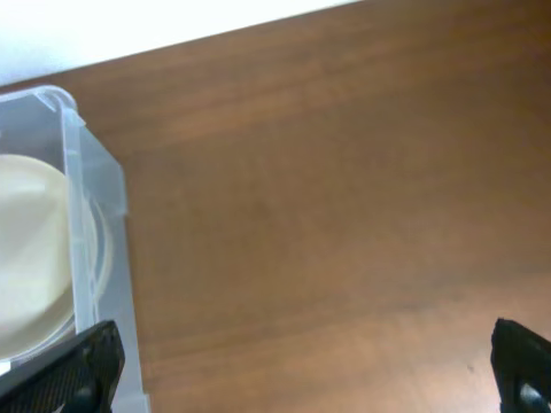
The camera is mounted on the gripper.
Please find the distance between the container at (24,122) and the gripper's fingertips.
Around 39.7 cm
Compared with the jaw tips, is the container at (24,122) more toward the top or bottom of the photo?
Top
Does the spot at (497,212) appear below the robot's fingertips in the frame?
No
